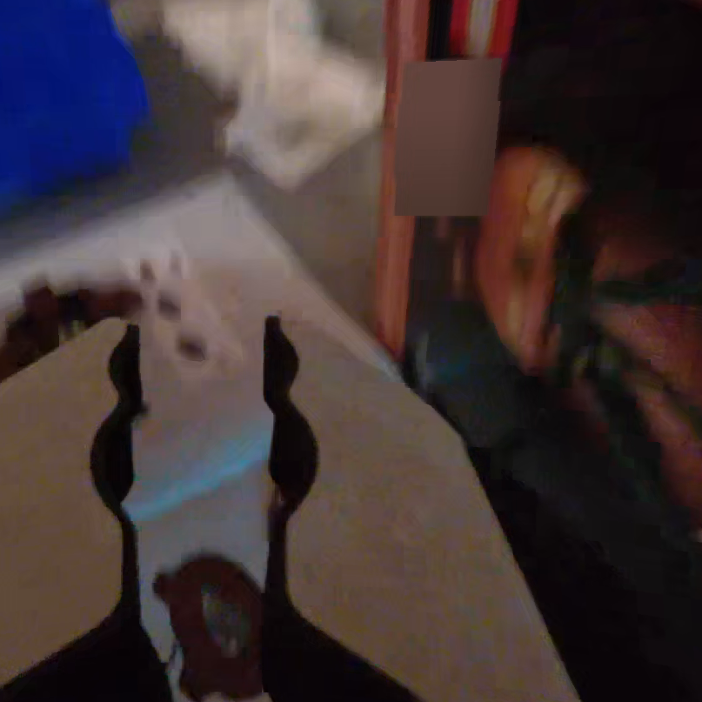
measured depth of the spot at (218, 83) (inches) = 19.2
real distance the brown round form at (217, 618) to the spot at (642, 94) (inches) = 8.1
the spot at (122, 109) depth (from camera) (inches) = 15.8
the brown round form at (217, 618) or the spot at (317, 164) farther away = spot at (317, 164)
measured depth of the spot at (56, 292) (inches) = 13.8
